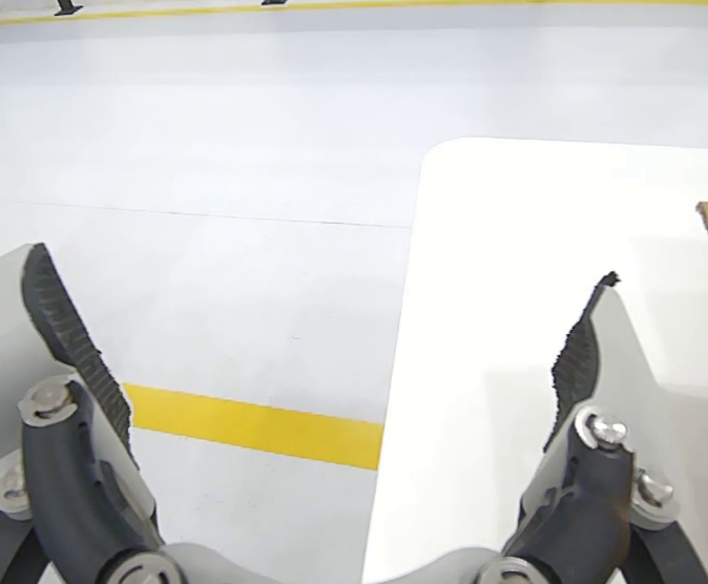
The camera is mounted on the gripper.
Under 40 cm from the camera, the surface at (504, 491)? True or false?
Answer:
true
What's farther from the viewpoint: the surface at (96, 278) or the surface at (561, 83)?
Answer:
the surface at (561, 83)
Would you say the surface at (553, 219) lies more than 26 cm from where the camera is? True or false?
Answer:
true
